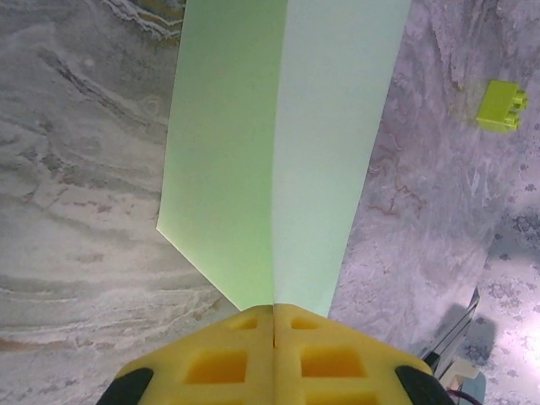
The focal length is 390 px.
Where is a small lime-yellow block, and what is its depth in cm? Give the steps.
Location: (500, 105)
Endpoints: (494, 131), (511, 82)
Size in the image = √((511 − 494)² + (131 − 82)²) = 52 px
Real size ≈ 3.8 cm
Depth = focal length × real size / size in the image = 390 × 3.8 / 52 = 28.5 cm
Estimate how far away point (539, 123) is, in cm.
57.2
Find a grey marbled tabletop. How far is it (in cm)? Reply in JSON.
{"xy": [43, 190], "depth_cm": 7.8}
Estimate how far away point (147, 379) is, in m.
0.061
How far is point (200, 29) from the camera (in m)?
0.087
